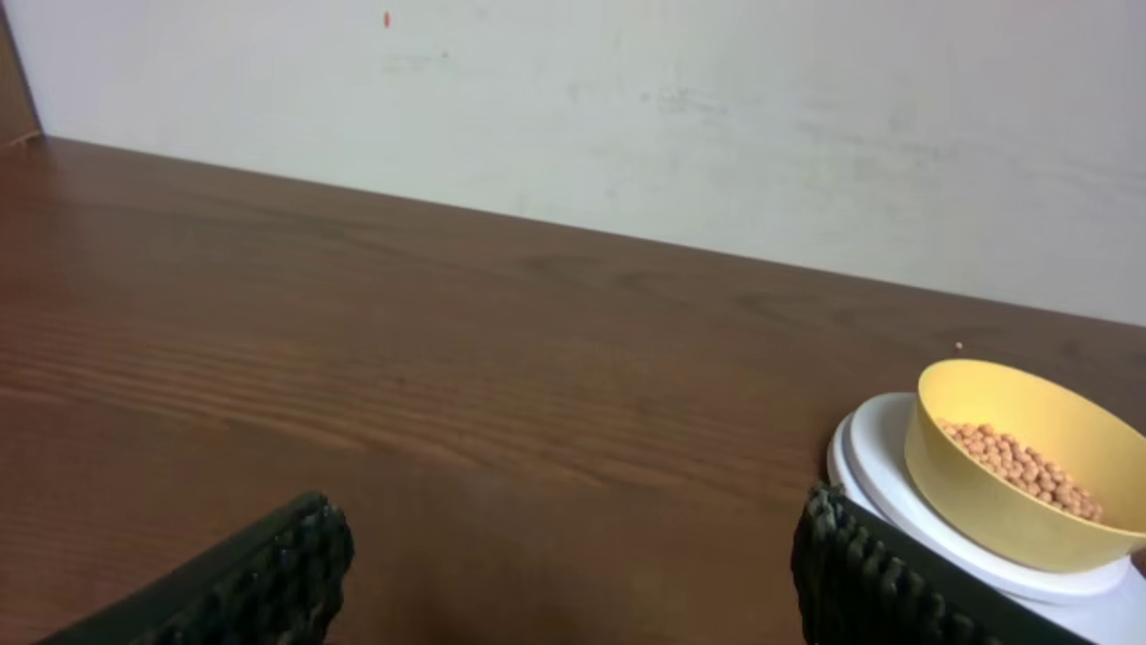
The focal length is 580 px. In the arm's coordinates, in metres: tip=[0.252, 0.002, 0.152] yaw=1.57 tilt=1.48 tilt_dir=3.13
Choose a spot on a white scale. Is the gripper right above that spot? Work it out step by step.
White scale: at (1093, 601)
Where the gripper would land: below the image
Offset right in the image ≈ 0.273 m
Offset up in the image ≈ 0.104 m
Image right, in the arm's axes = (cos(yaw), sin(yaw)) = (cos(1.57), sin(1.57)) = (0.001, 1.000)
Image up, in the arm's axes = (-sin(yaw), cos(yaw)) = (-1.000, 0.001)
Move = offset right × image right + offset up × image up = 0.273 × (0.001, 1.000) + 0.104 × (-1.000, 0.001) = (-0.104, 0.273) m
Target = tip + move = (0.252, 0.002) + (-0.104, 0.273) = (0.148, 0.275) m
Length of the move = √((-0.104)² + 0.273²) = 0.292 m
Lined up (within 0.02 m)? 0.292 ≥ 0.02, so no
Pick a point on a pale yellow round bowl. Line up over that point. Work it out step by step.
Pale yellow round bowl: at (973, 391)
Where the gripper would land: below the image
Offset right in the image ≈ 0.252 m
Offset up in the image ≈ 0.207 m
Image right, in the arm's axes = (cos(yaw), sin(yaw)) = (cos(1.57), sin(1.57)) = (0.001, 1.000)
Image up, in the arm's axes = (-sin(yaw), cos(yaw)) = (-1.000, 0.001)
Move = offset right × image right + offset up × image up = 0.252 × (0.001, 1.000) + 0.207 × (-1.000, 0.001) = (-0.207, 0.252) m
Target = tip + move = (0.252, 0.002) + (-0.207, 0.252) = (0.045, 0.254) m
Length of the move = √((-0.207)² + 0.252²) = 0.326 m
Lined up to begin with (within 0.02 m)? 0.326 ≥ 0.02, so no
